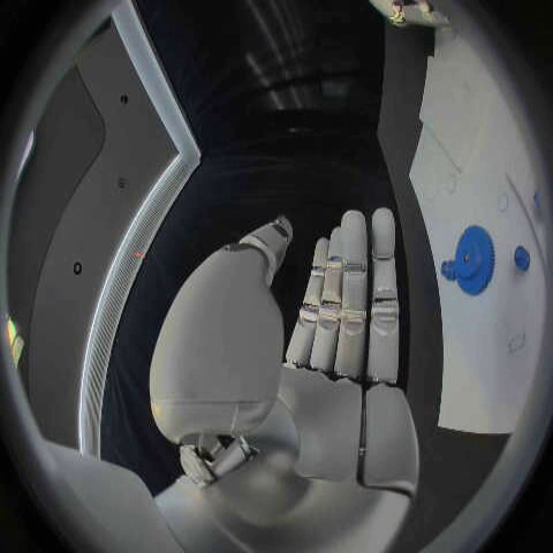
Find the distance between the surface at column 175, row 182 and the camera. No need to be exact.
Somewhere near 120 cm.
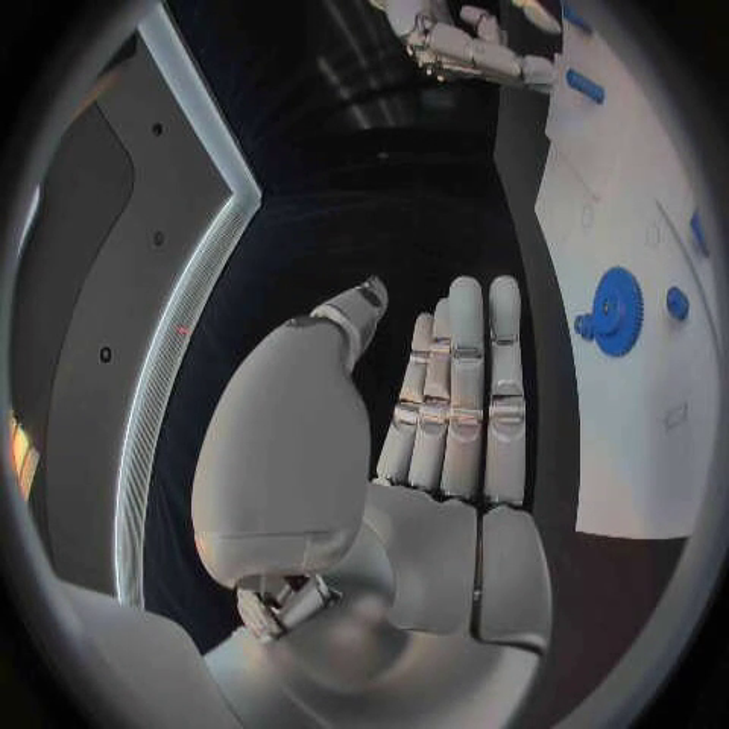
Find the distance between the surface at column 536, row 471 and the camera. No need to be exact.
Somewhere near 23 cm.
